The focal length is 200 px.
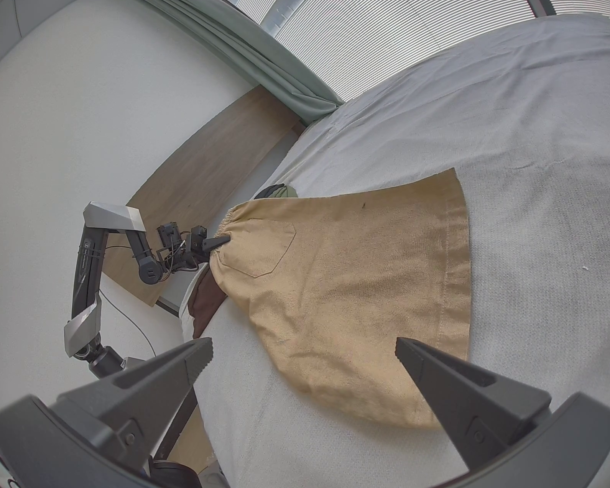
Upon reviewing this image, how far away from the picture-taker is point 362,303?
19.5 centimetres

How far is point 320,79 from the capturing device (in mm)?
1008

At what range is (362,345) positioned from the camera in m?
0.161

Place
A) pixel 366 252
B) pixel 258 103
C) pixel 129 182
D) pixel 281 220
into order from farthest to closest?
pixel 258 103, pixel 129 182, pixel 281 220, pixel 366 252

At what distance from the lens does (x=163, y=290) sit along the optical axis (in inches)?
32.26

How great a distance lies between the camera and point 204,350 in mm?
83

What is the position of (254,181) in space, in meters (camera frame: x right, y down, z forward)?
(-0.300, -0.372, 1.130)

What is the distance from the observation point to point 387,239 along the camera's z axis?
220 millimetres

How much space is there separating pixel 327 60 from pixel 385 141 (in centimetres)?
102.8

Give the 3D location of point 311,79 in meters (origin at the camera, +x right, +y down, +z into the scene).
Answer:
(0.043, -1.015, 1.012)

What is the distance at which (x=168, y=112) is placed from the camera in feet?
2.836

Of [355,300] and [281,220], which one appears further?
[281,220]

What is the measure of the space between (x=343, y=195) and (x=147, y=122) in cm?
120.7

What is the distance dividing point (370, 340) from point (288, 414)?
0.120 meters

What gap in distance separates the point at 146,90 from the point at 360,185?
136.3 cm

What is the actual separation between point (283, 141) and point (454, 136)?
3.924ft

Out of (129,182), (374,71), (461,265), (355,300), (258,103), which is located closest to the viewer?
(461,265)

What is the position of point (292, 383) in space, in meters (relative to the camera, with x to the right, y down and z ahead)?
(-0.012, 0.141, 0.177)

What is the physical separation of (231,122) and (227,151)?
212 millimetres

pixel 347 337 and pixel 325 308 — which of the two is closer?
pixel 347 337

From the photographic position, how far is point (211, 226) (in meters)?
0.987

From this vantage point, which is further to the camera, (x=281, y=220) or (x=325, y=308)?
(x=281, y=220)

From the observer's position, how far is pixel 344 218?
11.55 inches
